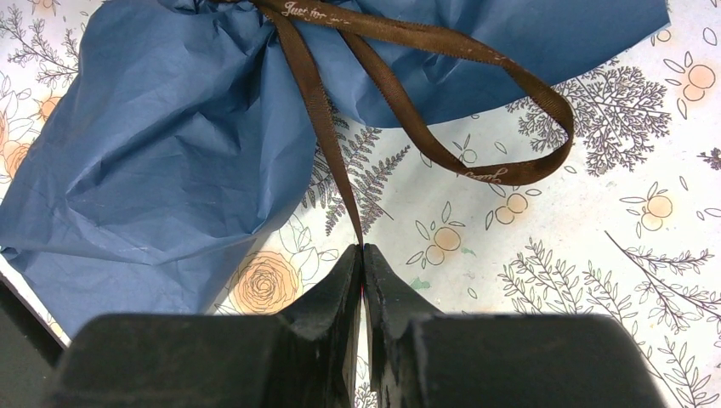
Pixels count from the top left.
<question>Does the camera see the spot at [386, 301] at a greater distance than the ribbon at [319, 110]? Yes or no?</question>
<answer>no</answer>
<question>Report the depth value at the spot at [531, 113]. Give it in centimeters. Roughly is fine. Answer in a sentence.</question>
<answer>The spot at [531, 113] is at a depth of 17cm.</answer>
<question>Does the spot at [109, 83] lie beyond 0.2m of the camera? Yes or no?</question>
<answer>no</answer>
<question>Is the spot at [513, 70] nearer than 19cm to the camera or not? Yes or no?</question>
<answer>yes</answer>
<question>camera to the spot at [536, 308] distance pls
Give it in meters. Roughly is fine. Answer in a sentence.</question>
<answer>The spot at [536, 308] sits 0.17m from the camera.</answer>
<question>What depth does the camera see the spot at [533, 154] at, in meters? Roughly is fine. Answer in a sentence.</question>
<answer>From the viewpoint of this photo, the spot at [533, 154] is 0.17m away.</answer>
